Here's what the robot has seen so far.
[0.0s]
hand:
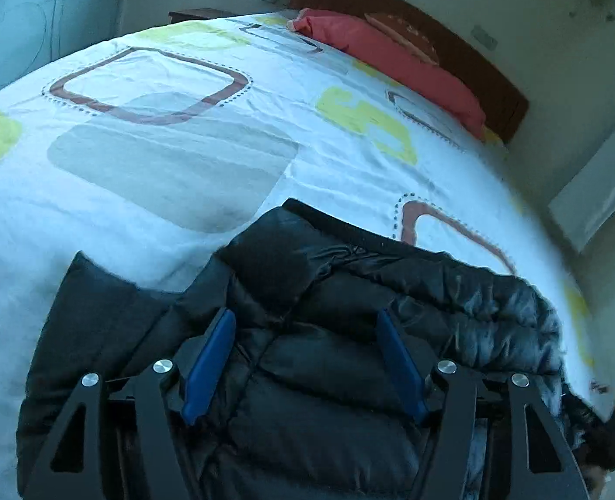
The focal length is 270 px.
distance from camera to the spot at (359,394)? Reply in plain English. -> Estimated at 105 millimetres.
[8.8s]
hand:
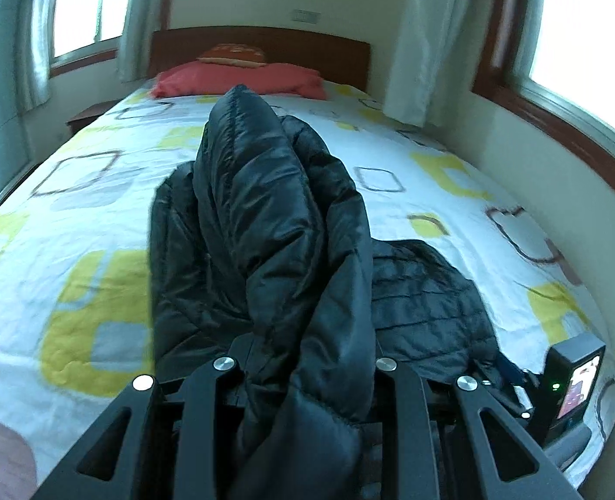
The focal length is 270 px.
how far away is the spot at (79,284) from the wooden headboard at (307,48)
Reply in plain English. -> It's about 1727 millimetres.
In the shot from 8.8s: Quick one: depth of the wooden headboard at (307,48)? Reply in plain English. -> It's roughly 1343 millimetres from the lens.
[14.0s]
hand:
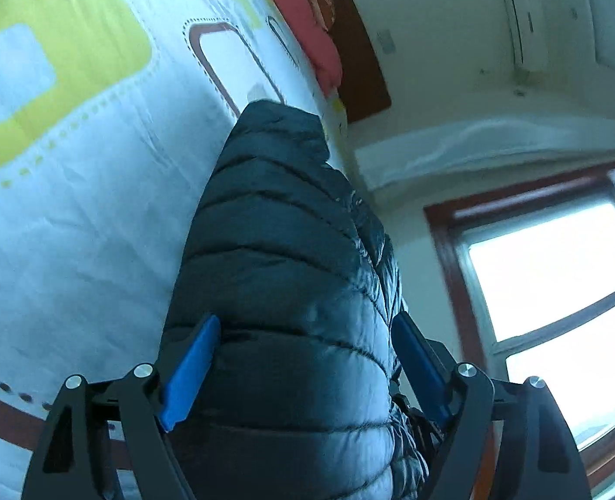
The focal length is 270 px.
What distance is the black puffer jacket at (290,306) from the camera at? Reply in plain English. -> It's about 119 millimetres away.
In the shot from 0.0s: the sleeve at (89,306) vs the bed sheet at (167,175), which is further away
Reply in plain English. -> I'd go with the bed sheet.
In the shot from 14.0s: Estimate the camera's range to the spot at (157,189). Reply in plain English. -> Looks like 174 millimetres.
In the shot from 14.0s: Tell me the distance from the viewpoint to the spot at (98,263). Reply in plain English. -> Close to 118 millimetres.
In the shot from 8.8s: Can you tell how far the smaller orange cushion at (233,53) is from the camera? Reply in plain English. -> I'd estimate 1049 millimetres.
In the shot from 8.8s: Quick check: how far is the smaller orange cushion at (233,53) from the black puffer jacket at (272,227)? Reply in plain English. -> Approximately 1408 millimetres.
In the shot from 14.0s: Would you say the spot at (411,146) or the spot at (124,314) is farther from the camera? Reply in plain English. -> Looks like the spot at (411,146).
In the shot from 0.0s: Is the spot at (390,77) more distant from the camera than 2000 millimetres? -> No
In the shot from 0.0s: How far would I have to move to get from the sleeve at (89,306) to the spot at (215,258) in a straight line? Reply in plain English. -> Looks like 73 millimetres.
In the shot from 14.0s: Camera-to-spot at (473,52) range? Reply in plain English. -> 1235 millimetres or so.
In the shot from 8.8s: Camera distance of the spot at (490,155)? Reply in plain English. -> Roughly 721 millimetres.
